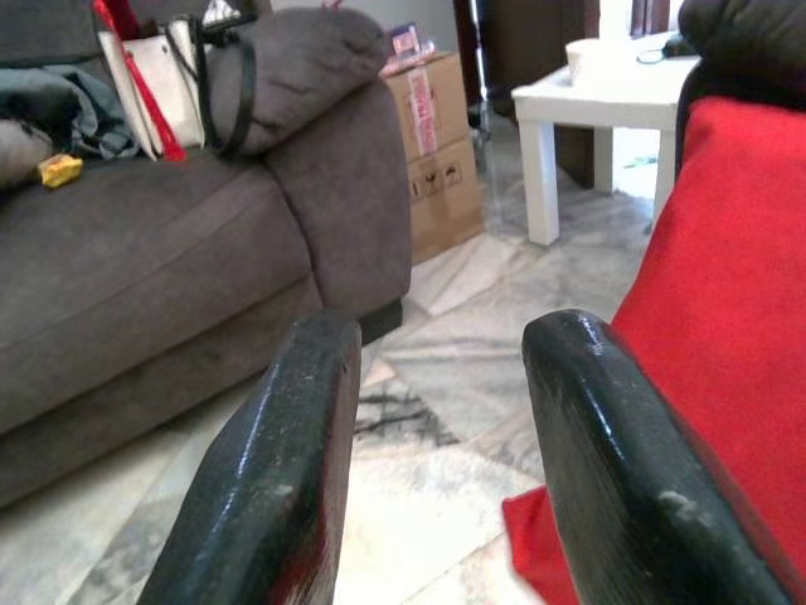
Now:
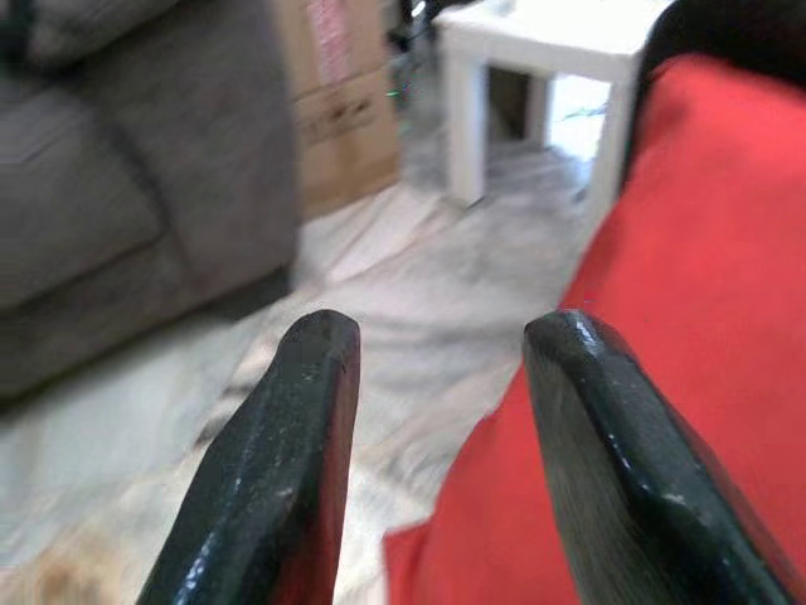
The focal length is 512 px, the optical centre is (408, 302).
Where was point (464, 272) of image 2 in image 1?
[549, 299]
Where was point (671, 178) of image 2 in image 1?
[704, 175]
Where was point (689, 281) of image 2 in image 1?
[724, 238]
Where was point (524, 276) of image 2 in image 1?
[603, 298]
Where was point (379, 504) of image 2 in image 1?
[496, 482]
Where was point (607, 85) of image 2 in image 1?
[657, 132]
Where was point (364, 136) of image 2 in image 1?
[454, 194]
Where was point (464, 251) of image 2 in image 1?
[547, 281]
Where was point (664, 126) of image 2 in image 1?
[697, 144]
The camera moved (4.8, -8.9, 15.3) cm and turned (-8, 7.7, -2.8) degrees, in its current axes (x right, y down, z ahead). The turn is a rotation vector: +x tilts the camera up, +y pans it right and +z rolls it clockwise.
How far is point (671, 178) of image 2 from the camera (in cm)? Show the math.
Same point in image 1: (704, 175)
Lens distortion: small
Corrected for the turn = (704, 175) rotated by (8, -7.7, 2.8) degrees = (636, 120)
Shift in y = 120 − 178 = -58 px
Pixels from centre = 120 − 302 = -182 px
Depth = (focal length × move down − pixels from centre × move ahead) / shift = (512 × (-8.9) − (-182) × 15.3) / (-58) = (-4556.8 − (-2784.6)) / (-58) = -1772.2 / (-58) = 30.6 cm
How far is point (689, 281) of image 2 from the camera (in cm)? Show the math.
Same point in image 1: (724, 238)
Lens distortion: small
Corrected for the turn = (724, 238) rotated by (8, -7.7, 2.8) degrees = (646, 184)
Shift in y = 184 − 281 = -97 px
Pixels from centre = 184 − 302 = -118 px
Depth = (focal length × move down − pixels from centre × move ahead) / shift = (512 × (-8.9) − (-118) × 15.3) / (-97) = (-4556.8 − (-1805.4)) / (-97) = -2751.4 / (-97) = 28.4 cm
